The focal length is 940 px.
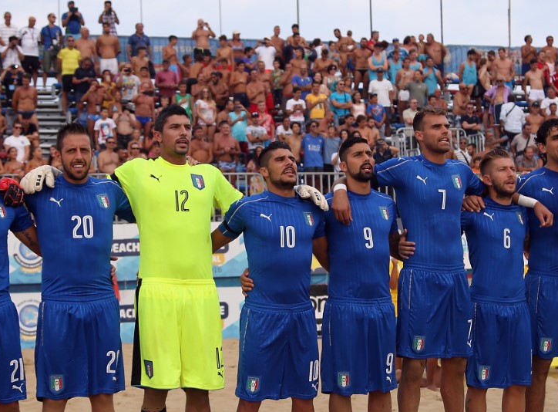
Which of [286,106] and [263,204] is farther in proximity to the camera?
[286,106]

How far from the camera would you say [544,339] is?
24.9ft

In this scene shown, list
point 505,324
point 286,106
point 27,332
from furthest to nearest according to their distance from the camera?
point 286,106
point 27,332
point 505,324

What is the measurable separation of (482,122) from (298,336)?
15.2 metres

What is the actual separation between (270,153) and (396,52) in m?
15.9

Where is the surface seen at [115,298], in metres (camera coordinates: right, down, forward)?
(-1.12, 0.63, 6.37)

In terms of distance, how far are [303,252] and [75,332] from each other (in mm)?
1680

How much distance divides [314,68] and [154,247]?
14901 millimetres

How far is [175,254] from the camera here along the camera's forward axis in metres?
6.38

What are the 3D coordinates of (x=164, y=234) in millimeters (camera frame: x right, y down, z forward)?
(-783, 192, 6405)

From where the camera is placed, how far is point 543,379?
7.64 m

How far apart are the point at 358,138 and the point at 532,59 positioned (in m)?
17.2

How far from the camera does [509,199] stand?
755 cm

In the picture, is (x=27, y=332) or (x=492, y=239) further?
(x=27, y=332)

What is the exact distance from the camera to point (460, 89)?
69.0 ft

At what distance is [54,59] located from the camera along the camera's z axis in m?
19.4

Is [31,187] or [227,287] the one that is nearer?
[31,187]

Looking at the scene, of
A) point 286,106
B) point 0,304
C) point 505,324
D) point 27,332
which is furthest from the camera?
point 286,106

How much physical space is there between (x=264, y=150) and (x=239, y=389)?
1.72 metres

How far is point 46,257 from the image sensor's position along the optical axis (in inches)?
247

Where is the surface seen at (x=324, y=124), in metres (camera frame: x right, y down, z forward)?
(0.84, -1.50, 17.35)

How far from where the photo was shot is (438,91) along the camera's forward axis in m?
20.7

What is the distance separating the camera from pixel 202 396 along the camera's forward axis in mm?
6463
